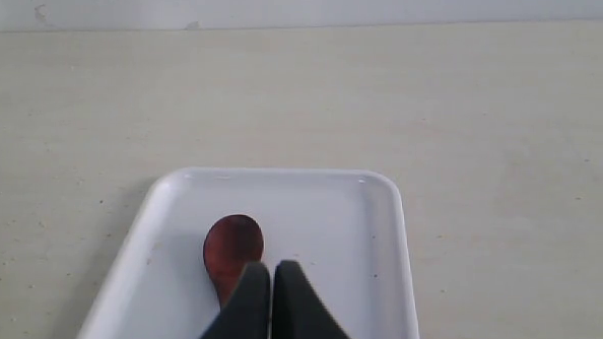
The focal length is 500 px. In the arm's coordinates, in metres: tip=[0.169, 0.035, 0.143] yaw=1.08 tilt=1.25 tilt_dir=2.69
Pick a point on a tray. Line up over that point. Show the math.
Tray: pixel (385, 246)
Spot straight below the gripper: below the image
Gap right in the image ≈ 0.060 m
Gap up in the image ≈ 0.164 m
Image right, in the arm's axes = (cos(yaw), sin(yaw)) = (cos(1.08), sin(1.08)) = (0.471, 0.882)
Image up, in the arm's axes = (-sin(yaw), cos(yaw)) = (-0.882, 0.471)
Move = gap right · image right + gap up · image up = 0.060 · (0.471, 0.882) + 0.164 · (-0.882, 0.471) = (-0.116, 0.130) m
Goal = tip + move = (0.169, 0.035) + (-0.116, 0.130) = (0.053, 0.165) m
Distance to move = √((-0.116)² + 0.130²) = 0.174 m
Lined up already (within 0.02 m)? 0.174 ≥ 0.02, so no
